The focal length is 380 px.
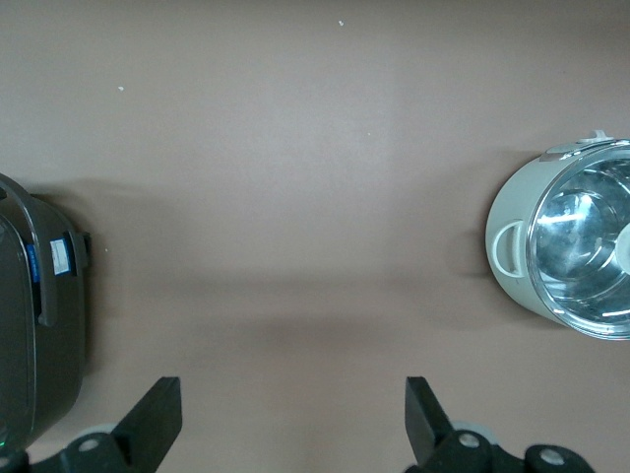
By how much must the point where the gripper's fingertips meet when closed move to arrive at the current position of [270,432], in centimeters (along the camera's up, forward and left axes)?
(-24.9, 45.3, 6.8)

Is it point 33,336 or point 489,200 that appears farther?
point 489,200

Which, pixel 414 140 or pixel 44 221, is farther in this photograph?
pixel 414 140

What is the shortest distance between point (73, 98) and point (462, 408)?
0.769 meters

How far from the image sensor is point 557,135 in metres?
0.568

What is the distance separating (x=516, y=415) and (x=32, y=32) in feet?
3.096

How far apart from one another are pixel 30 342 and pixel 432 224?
0.554m

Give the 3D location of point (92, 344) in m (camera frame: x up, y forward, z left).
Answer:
(-0.165, 0.602, 0.360)

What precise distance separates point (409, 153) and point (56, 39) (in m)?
0.545

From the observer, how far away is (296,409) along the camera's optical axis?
2.013 ft

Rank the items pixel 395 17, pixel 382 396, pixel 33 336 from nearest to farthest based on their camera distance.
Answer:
pixel 33 336, pixel 395 17, pixel 382 396

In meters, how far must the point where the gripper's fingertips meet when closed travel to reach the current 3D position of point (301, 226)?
0.427

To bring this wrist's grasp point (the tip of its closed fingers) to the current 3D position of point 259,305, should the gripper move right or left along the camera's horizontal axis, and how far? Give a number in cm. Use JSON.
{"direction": "left", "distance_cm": 8.1}

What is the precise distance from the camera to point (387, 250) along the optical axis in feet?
1.926

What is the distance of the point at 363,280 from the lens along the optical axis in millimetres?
592

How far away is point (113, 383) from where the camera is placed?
23.98 inches

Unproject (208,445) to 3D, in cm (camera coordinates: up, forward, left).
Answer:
(-33.6, 62.0, 18.0)

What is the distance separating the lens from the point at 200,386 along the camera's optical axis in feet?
2.001

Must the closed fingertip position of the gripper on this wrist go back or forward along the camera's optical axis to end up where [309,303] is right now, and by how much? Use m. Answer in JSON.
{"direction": "forward", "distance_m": 0.431}

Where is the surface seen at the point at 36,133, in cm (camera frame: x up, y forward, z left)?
(16.1, 56.7, 42.2)

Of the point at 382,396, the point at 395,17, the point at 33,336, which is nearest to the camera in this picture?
the point at 33,336

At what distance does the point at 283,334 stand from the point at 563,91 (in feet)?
1.835

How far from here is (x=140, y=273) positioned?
0.590 meters

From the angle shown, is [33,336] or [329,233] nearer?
[33,336]

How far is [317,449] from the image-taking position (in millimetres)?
621

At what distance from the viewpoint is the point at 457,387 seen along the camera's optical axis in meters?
0.610

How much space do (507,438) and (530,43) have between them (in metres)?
0.614
